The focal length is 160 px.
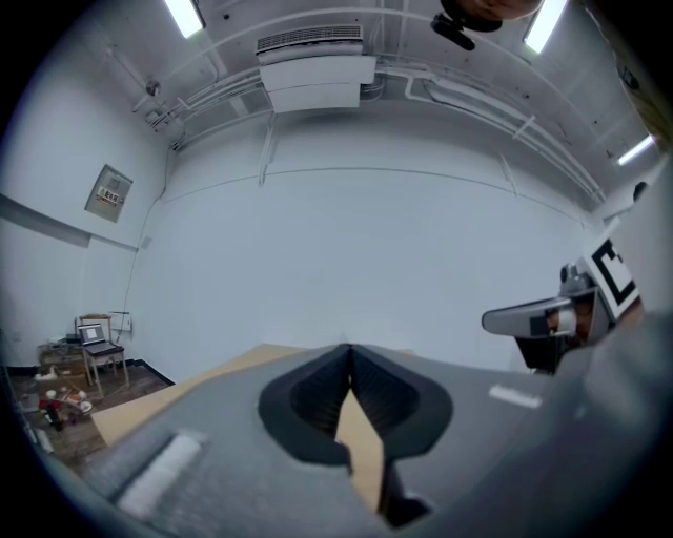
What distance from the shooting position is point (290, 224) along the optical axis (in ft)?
3.428

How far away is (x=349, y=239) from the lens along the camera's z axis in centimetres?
101.7

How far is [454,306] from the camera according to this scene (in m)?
0.922

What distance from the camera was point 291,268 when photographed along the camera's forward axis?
0.994 meters

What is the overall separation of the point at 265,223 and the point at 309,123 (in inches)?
45.83

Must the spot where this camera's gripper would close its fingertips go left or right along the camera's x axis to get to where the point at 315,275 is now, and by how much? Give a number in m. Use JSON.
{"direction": "left", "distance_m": 0.160}

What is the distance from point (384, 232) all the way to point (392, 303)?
0.461 meters

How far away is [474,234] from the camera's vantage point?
1006mm

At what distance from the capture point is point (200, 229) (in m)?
1.063

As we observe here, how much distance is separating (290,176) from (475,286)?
1626mm

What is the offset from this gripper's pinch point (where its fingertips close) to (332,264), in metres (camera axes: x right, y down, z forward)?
(-0.054, -0.077, 0.883)

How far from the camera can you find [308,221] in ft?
3.429

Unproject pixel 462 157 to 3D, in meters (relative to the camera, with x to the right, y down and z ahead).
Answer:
(1.205, -1.100, 1.145)

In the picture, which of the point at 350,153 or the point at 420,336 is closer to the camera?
the point at 420,336

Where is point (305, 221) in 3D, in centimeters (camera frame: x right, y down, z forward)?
(-23.7, -32.0, 104.6)

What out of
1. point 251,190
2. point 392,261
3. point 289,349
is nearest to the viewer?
point 289,349

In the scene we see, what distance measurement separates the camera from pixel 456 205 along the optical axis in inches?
41.29

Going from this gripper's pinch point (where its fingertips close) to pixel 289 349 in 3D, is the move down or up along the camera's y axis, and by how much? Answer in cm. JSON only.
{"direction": "down", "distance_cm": 43.5}

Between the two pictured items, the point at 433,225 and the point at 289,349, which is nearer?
the point at 289,349

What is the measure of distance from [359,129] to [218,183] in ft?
4.583

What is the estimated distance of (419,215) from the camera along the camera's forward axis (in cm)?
103.5

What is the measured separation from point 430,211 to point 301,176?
1015 mm

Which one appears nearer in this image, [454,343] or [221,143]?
[454,343]

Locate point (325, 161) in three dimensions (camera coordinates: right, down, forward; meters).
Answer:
(-0.119, -0.863, 1.137)

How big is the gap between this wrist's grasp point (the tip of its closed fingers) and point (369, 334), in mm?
898

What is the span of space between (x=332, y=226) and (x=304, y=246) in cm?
23.0

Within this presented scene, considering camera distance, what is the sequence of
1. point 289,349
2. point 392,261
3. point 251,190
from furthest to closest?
point 251,190 → point 392,261 → point 289,349
